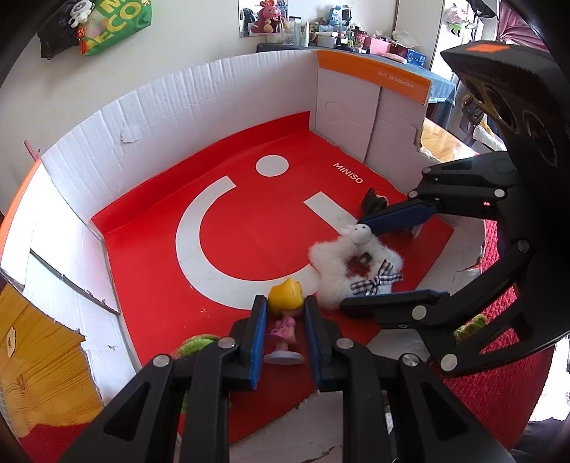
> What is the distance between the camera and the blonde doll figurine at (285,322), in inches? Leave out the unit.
4.3
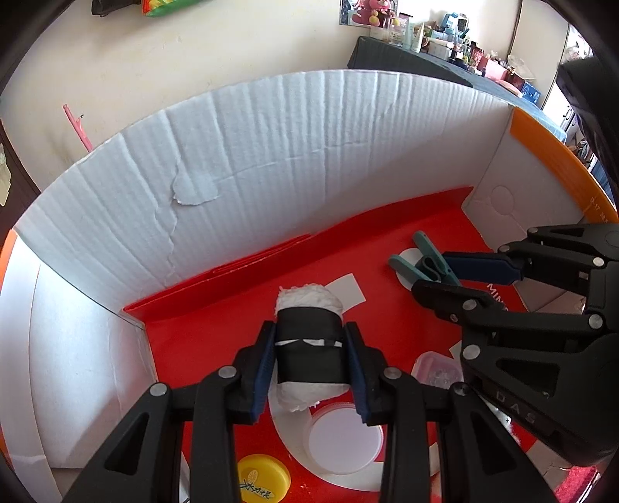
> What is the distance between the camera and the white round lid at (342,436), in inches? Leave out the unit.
3.6
